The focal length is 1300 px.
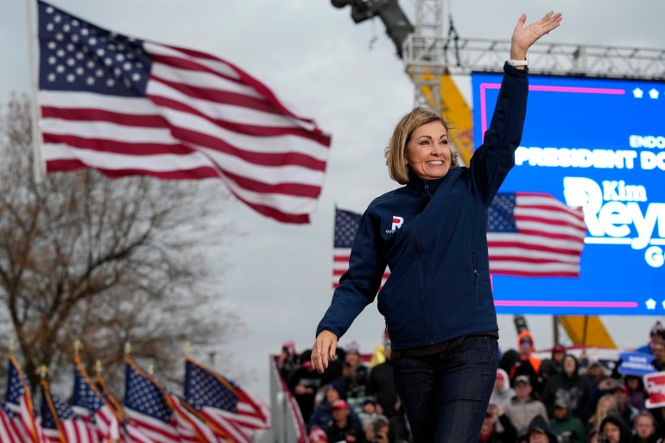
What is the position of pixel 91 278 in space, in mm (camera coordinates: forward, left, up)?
(32562, 6046, -1428)

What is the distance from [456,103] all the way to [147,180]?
14.7m

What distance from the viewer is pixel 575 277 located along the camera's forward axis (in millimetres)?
16281

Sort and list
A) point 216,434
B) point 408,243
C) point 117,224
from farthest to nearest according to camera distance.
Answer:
point 117,224
point 216,434
point 408,243

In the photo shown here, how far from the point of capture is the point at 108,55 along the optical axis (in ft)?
36.6

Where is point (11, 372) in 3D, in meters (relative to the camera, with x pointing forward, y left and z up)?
(18.55, 4.58, -2.16)

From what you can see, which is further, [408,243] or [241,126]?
[241,126]

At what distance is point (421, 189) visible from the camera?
446 centimetres

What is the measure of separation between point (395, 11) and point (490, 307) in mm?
30486

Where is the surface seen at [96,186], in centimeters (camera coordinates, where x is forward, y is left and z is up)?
(3356, 610, 89)

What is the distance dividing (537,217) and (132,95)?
269 inches

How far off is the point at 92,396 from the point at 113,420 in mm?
1585

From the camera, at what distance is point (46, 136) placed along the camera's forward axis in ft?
35.0

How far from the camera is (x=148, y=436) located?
1708 cm

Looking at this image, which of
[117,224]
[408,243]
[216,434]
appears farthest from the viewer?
[117,224]

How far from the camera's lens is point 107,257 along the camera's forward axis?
1304 inches

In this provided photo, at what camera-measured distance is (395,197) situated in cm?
448

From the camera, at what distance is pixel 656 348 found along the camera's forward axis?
39.2 ft

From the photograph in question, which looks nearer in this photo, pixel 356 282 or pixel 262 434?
pixel 356 282

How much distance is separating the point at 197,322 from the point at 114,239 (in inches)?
120

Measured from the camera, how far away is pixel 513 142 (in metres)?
4.35

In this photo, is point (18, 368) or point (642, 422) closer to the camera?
point (642, 422)

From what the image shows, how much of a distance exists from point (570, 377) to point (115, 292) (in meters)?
21.4
